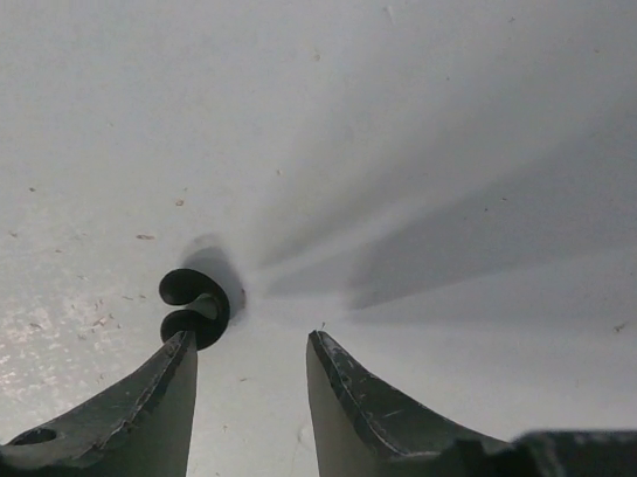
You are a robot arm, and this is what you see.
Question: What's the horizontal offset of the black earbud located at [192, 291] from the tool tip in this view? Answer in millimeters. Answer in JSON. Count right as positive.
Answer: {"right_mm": -19}

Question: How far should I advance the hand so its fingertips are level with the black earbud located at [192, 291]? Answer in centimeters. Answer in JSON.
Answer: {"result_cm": 1.7}

